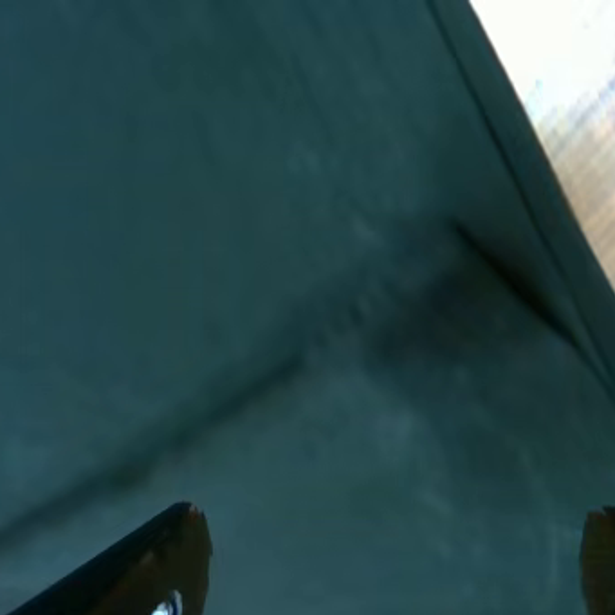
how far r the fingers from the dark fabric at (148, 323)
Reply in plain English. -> Estimated at 5.1 in.
